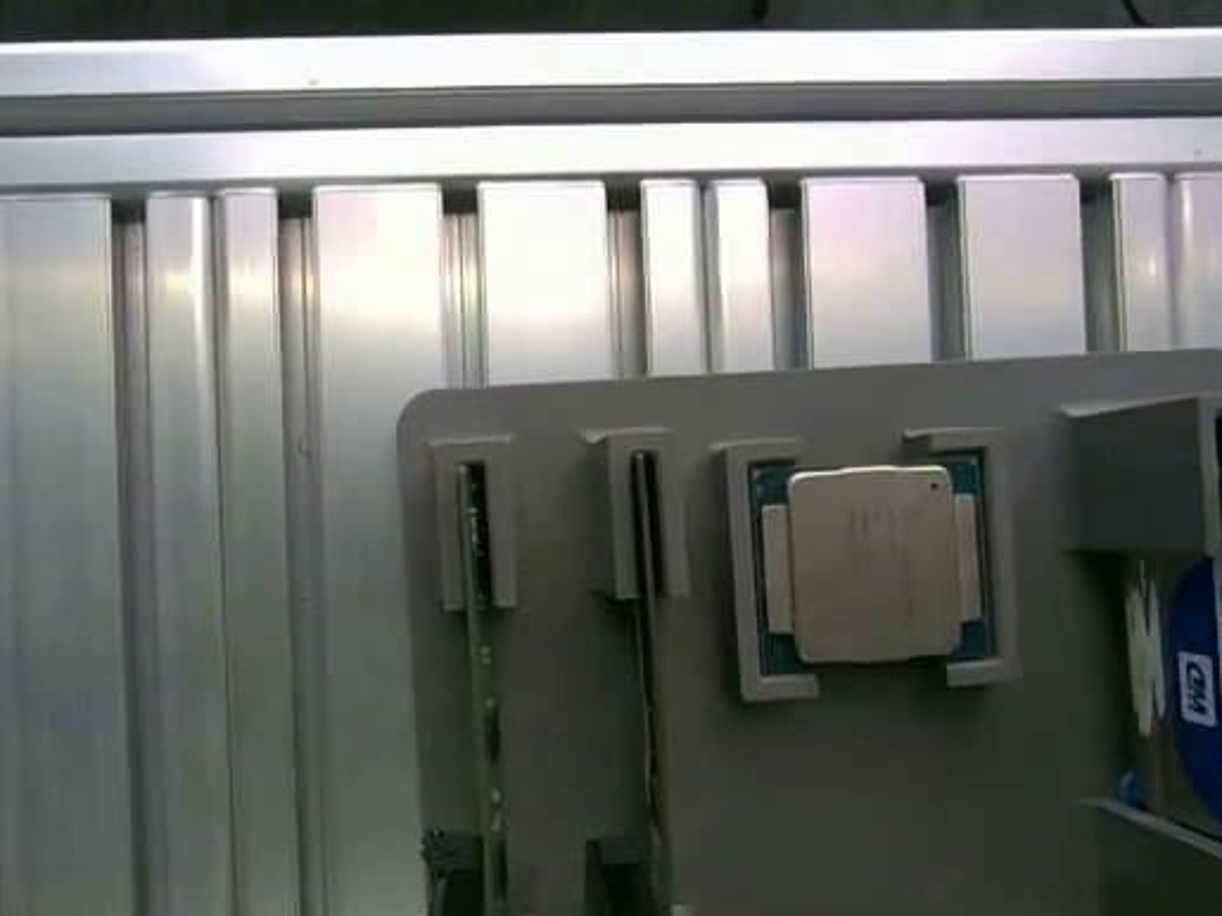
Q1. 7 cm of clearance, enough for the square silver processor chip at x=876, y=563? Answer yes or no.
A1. Yes.

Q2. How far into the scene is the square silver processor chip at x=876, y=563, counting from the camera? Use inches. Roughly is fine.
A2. The depth is 8 in.

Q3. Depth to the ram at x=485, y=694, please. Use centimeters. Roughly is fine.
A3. Approximately 20 cm.

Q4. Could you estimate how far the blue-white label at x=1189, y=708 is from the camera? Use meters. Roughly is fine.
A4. Approximately 0.20 m.

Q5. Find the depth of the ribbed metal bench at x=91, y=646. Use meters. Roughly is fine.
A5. The camera is 0.22 m from the ribbed metal bench at x=91, y=646.

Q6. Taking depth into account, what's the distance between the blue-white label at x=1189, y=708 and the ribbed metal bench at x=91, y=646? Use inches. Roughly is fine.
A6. About 10 in.

